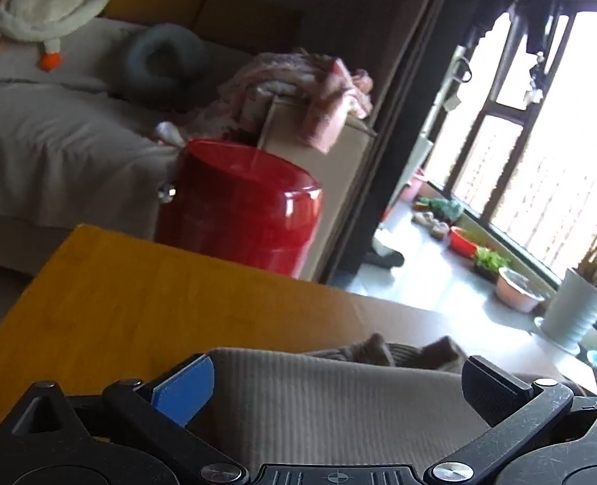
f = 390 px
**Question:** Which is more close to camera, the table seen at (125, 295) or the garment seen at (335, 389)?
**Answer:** the garment

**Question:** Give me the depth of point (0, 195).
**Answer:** 73cm

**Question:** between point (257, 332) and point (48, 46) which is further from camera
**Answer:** point (48, 46)

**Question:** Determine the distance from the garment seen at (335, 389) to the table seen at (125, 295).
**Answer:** 16cm

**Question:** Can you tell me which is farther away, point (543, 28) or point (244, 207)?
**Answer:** point (543, 28)

